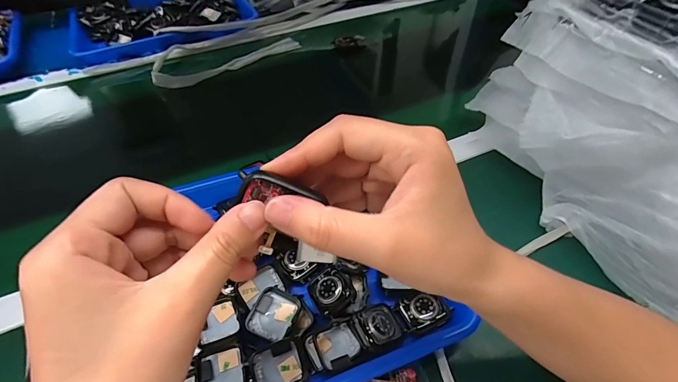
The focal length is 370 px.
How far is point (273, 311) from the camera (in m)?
0.307
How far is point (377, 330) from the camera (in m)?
0.301
